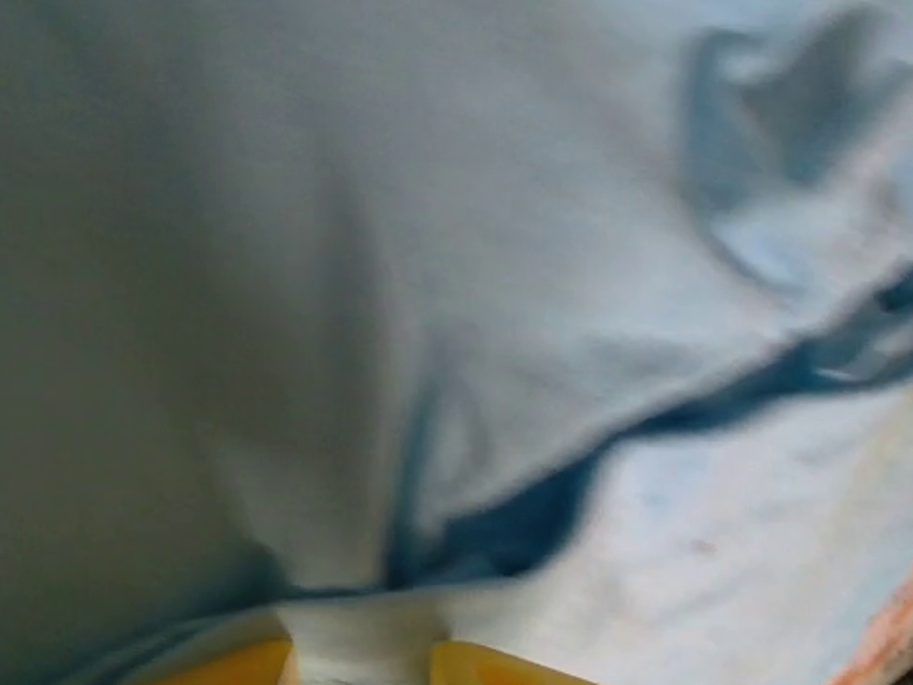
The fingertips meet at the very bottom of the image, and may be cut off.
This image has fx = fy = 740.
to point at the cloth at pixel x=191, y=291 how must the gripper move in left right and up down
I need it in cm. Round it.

Left 2 centimetres, up 5 centimetres

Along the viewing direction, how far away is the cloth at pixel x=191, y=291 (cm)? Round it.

7 centimetres

